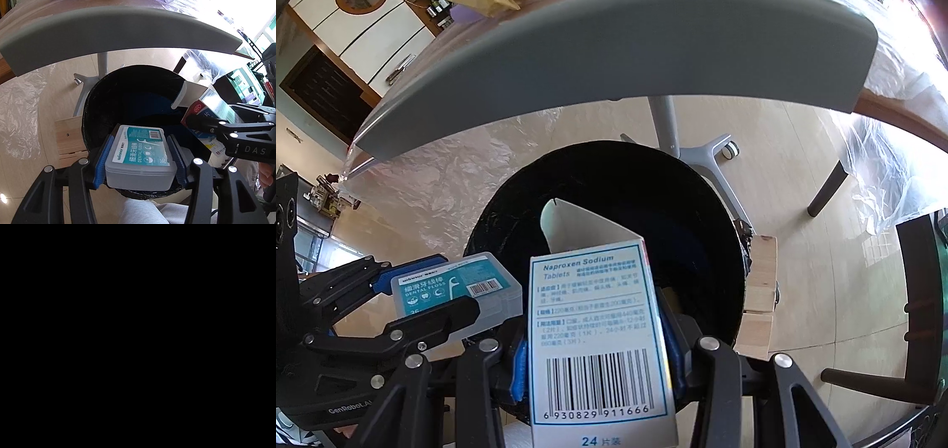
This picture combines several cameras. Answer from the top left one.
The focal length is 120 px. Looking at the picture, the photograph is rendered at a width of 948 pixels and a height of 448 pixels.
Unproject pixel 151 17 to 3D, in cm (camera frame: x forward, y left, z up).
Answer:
(6.3, -0.9, 6.1)

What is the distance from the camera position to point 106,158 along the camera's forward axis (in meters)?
0.086

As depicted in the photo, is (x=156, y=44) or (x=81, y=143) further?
(x=81, y=143)

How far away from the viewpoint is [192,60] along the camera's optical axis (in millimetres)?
490

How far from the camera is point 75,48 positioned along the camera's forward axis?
6.4cm

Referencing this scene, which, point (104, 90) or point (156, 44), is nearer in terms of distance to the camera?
point (156, 44)

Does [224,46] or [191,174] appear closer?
[191,174]

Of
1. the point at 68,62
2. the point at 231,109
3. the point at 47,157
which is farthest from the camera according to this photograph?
the point at 68,62

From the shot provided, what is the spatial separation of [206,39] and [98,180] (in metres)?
0.151

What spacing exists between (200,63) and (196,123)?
422 millimetres

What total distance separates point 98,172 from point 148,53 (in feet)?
4.168

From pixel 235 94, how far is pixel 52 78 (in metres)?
1.270

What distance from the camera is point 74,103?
2.615 ft

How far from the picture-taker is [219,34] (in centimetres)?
9.1

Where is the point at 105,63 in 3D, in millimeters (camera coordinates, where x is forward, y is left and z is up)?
(613, 175, 258)

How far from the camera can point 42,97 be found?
749 mm

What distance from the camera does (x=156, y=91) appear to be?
10.25 inches

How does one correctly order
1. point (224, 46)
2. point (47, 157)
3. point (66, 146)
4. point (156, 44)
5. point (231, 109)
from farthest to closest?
point (47, 157) > point (66, 146) > point (231, 109) > point (224, 46) > point (156, 44)

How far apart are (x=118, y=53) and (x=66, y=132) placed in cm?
95.7

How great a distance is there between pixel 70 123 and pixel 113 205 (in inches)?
25.30

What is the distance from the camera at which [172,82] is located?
236 mm

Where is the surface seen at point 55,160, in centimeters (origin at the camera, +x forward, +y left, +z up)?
(63.2, 54.0, -32.2)

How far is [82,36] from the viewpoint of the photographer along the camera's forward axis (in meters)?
0.059
